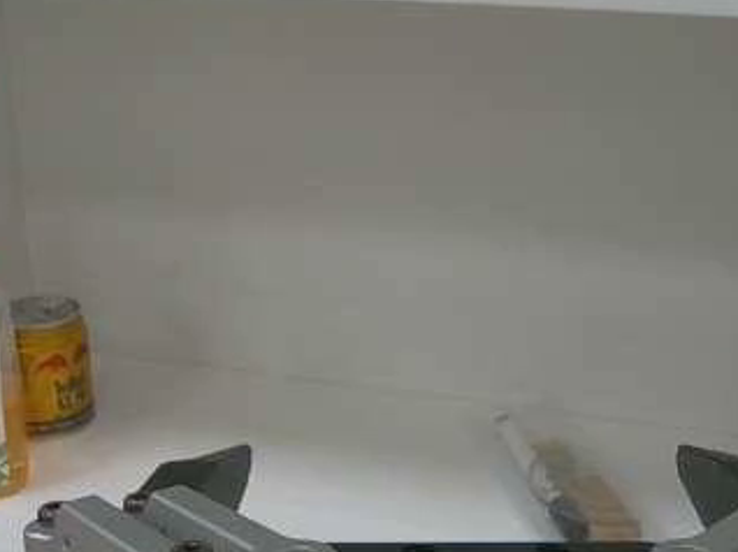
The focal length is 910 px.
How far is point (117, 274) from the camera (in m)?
0.782
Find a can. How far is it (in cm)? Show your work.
Position in the image: (47, 321)
Edge pixels: (46, 296), (63, 427)
Size in pixels = sqrt((63 - 46)**2 + (427 - 296)**2) = 132 px
True size ~ 9.7 cm
Distance from the camera = focal length * true size / size in pixels = 910 * 9.7 / 132 = 66.9 cm
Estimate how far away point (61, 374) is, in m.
0.654
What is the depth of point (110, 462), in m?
0.645
